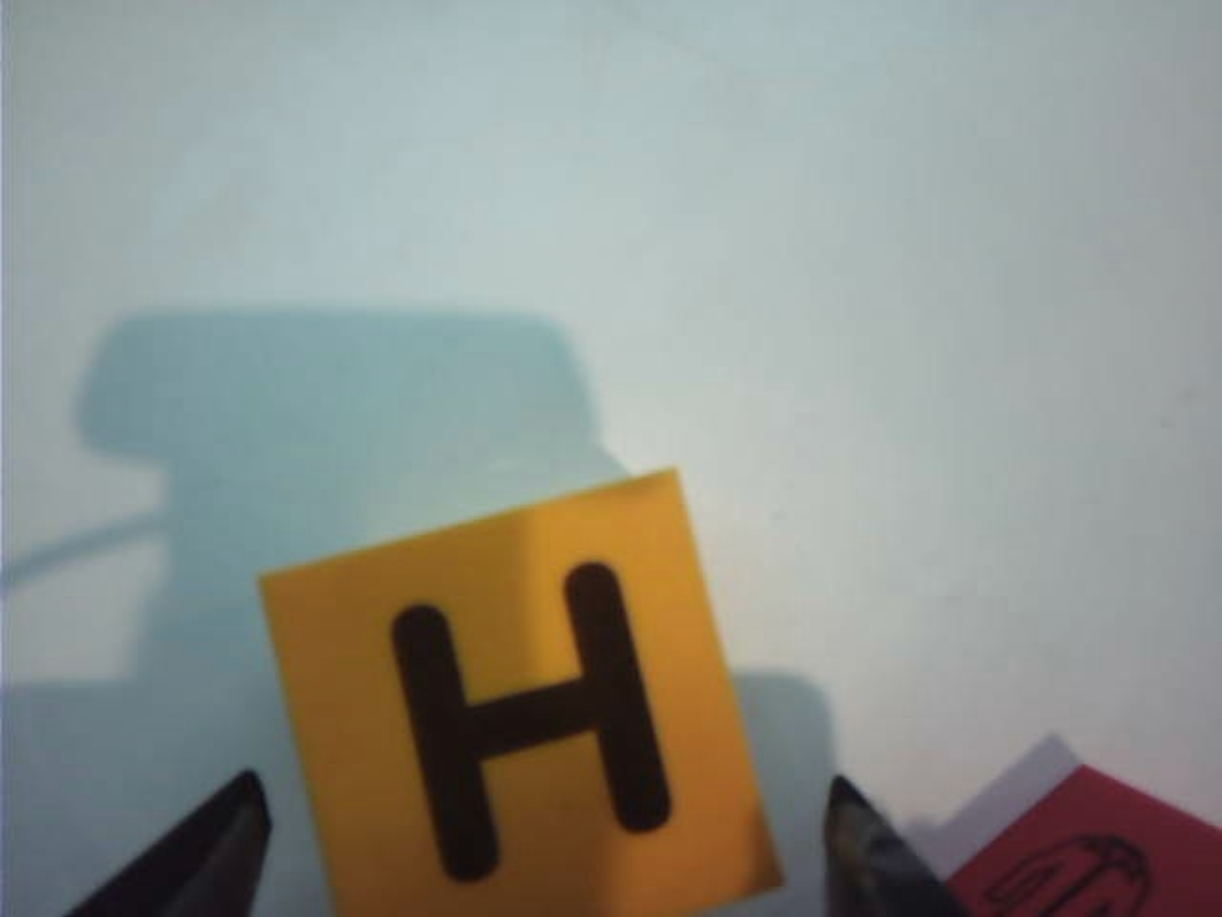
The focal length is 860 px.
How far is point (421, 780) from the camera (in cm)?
9.8
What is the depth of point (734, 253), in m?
0.156
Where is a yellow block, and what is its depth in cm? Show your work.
Location: (554, 788)
Edges: (310, 784), (728, 678)
Size in pixels = √((728 - 310)² + (784 - 678)²) = 431 px
Real size ≈ 4.8 cm
Depth = focal length × real size / size in pixels = 860 × 4.8 / 431 = 9.6 cm
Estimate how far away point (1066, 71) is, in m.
0.162
